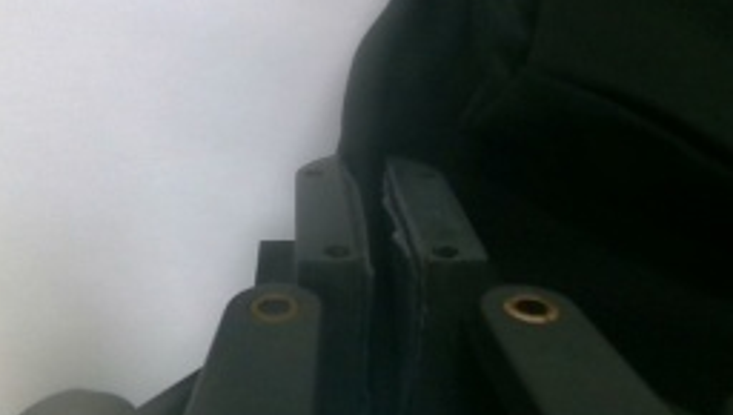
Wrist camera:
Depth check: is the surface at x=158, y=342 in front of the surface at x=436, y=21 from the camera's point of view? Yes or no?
yes

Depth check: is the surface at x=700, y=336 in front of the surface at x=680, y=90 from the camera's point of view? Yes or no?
yes

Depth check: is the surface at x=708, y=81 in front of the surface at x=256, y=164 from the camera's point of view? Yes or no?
no

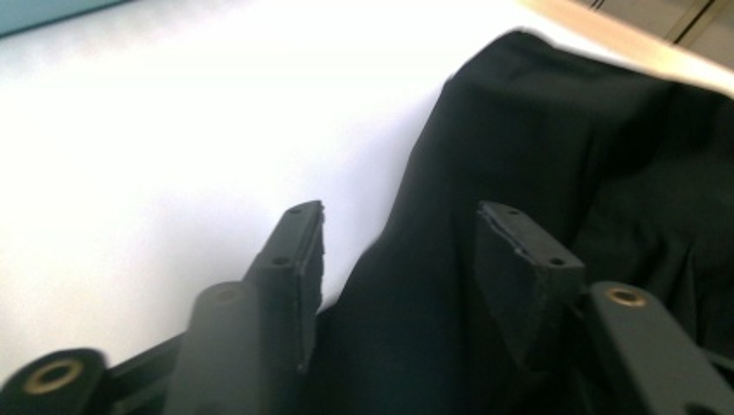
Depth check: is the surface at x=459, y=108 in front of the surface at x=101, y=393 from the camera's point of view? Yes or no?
no

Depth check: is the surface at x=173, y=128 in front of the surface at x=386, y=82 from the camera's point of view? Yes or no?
yes

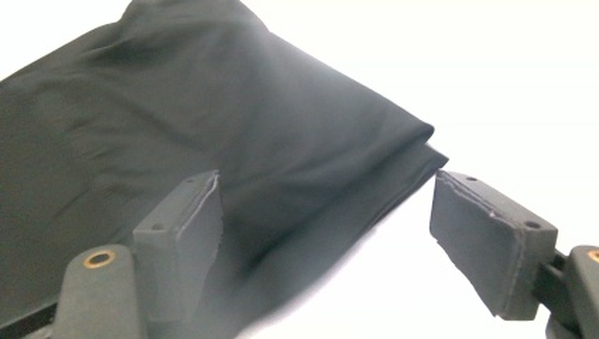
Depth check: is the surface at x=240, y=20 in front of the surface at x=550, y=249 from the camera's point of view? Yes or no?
no

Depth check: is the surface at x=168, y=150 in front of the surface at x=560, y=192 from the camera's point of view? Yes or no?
no

